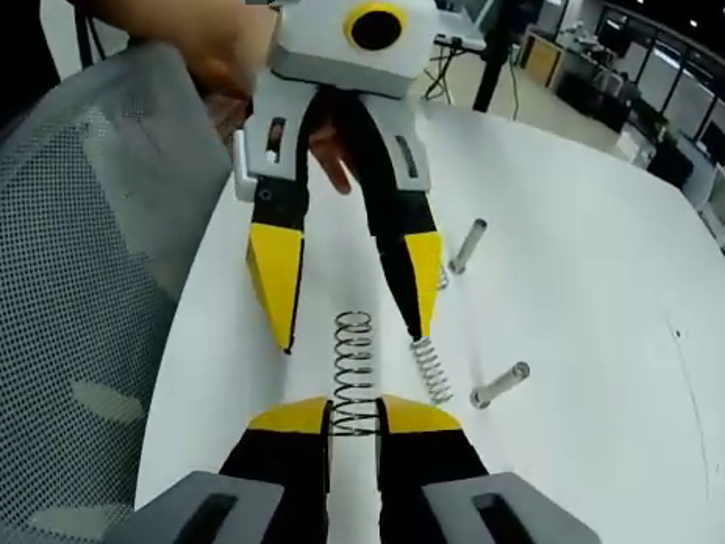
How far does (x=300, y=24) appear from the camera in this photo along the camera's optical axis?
109mm

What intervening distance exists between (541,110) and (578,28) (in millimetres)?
2276

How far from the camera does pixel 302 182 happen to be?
0.136 meters

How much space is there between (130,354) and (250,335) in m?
0.097

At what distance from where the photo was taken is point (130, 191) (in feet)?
0.687

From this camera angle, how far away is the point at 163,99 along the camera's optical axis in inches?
9.24

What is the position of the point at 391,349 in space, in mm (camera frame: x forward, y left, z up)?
(238, -21, -57)

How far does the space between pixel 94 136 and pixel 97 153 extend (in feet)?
0.047

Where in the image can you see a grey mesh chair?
(17, 324)

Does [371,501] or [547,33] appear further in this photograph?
[547,33]

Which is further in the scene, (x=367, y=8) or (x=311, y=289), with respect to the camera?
(x=311, y=289)

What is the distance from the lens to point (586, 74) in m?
3.249

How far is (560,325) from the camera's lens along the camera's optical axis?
0.904 feet

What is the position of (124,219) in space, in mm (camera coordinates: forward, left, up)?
(204, 182, 38)

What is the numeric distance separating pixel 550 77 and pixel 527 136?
4.649 meters

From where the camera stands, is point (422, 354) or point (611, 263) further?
point (611, 263)

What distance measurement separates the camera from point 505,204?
0.382 m

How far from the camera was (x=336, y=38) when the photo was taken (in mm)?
116
